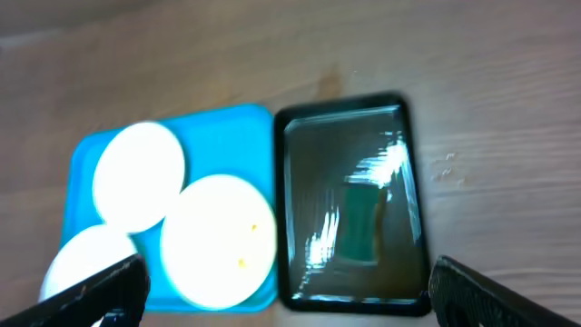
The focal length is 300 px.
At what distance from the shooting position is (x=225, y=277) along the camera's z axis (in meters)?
0.428

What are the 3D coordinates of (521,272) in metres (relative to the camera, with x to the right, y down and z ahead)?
(0.265, 0.125, 0.330)

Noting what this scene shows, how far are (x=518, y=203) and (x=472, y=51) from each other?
206mm

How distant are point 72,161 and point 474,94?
0.693 metres

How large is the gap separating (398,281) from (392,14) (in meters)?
0.379

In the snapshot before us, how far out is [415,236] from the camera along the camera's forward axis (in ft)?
1.206

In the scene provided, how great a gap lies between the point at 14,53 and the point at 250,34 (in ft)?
2.108

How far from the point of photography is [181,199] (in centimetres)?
47.0

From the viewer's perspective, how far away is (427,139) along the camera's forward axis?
0.390m

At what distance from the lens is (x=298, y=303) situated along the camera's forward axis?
1.297 feet

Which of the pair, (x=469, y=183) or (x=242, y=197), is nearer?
(x=469, y=183)

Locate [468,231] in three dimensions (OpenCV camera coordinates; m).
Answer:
(0.219, 0.083, 0.354)

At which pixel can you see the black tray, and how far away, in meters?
(279, 209), 0.426 meters

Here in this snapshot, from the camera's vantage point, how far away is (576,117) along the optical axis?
1.128ft

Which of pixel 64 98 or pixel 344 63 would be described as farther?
pixel 64 98

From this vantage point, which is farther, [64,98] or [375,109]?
[64,98]

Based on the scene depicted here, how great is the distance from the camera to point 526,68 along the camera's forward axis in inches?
14.58

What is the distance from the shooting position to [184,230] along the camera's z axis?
462 millimetres
